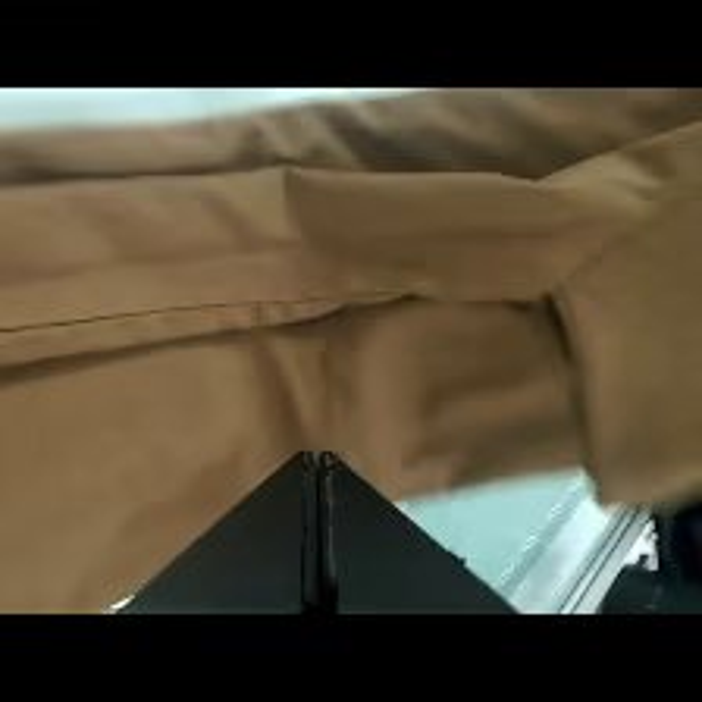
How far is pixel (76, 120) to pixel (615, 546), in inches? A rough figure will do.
19 in.
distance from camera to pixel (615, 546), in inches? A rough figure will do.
22 in.
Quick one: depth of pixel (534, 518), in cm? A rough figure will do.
47 cm.
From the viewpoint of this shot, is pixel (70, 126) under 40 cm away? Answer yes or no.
Yes.
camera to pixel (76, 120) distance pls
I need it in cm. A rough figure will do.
22 cm.
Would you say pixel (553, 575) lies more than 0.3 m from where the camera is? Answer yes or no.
Yes.
